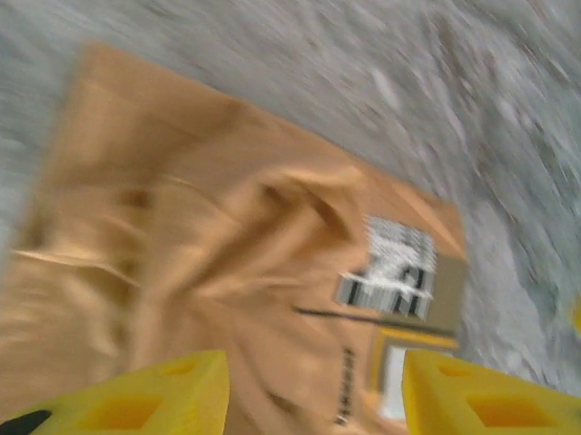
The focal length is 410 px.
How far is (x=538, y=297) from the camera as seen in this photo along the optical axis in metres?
0.389

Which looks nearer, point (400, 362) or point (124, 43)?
point (124, 43)

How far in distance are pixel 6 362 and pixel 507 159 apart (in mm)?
385

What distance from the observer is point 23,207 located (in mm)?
178

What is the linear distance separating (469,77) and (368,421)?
279 mm

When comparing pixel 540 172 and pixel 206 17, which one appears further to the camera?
pixel 540 172

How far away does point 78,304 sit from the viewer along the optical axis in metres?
0.183

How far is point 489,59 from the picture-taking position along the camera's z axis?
1.161 ft

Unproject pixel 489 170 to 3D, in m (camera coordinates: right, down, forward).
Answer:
(0.173, -0.041, 0.350)

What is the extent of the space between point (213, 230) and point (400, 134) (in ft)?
0.568

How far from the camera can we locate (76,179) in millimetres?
184

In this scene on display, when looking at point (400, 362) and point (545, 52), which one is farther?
point (545, 52)

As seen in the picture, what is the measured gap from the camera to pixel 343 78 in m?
0.268

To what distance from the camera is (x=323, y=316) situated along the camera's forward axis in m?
0.219

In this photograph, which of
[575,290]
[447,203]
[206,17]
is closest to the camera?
[206,17]

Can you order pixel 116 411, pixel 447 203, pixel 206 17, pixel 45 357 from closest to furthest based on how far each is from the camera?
1. pixel 116 411
2. pixel 45 357
3. pixel 206 17
4. pixel 447 203

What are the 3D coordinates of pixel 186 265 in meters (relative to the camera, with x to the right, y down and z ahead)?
(-0.045, 0.021, 0.179)

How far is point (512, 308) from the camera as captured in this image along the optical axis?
36.6 centimetres

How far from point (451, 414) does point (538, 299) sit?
39.6cm

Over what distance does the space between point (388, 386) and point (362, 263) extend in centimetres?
8.2

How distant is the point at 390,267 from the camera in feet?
0.801

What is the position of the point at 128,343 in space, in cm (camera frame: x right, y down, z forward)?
(-7.3, 5.7, 18.8)

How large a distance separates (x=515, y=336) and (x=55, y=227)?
37.6 cm
